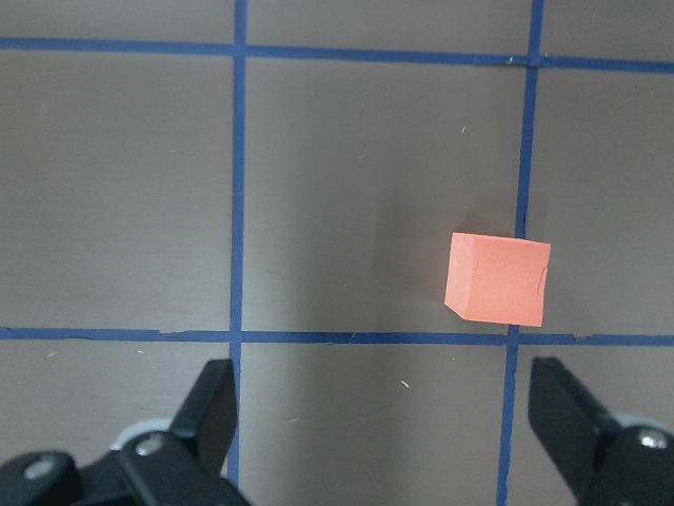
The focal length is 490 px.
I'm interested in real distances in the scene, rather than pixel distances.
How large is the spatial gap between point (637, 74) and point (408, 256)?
0.867ft

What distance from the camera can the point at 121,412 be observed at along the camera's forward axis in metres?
0.44

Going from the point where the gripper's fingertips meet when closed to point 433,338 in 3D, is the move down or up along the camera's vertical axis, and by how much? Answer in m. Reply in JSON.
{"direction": "down", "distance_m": 0.042}

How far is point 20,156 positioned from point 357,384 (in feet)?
1.17

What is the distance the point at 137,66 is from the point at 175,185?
105 millimetres

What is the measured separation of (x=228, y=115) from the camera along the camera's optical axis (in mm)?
429

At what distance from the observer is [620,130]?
446 millimetres

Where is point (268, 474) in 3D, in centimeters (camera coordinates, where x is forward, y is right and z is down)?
(45.1, -7.1, 20.5)

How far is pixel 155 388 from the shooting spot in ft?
1.45

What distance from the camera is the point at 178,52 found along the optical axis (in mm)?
423

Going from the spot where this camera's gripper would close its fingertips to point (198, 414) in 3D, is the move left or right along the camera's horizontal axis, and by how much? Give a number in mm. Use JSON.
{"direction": "left", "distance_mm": 45}

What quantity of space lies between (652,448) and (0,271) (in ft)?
1.61

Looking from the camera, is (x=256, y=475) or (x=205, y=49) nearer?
(x=205, y=49)

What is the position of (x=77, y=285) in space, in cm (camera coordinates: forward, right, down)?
(43.3, -23.6, 3.0)

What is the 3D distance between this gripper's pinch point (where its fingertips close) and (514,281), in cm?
25.9

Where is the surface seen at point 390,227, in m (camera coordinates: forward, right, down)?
(0.442, 0.040, -0.021)

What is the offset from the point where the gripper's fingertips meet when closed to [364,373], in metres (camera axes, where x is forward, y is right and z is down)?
(0.290, 0.006, 0.073)

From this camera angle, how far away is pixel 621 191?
0.45 meters

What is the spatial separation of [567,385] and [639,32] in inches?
17.40

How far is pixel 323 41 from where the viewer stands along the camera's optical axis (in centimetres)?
42.7

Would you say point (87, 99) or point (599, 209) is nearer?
point (87, 99)

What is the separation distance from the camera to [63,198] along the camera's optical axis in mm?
427

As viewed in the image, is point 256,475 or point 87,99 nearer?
point 87,99

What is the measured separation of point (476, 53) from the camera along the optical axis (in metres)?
0.43

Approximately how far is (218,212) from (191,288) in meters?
0.07
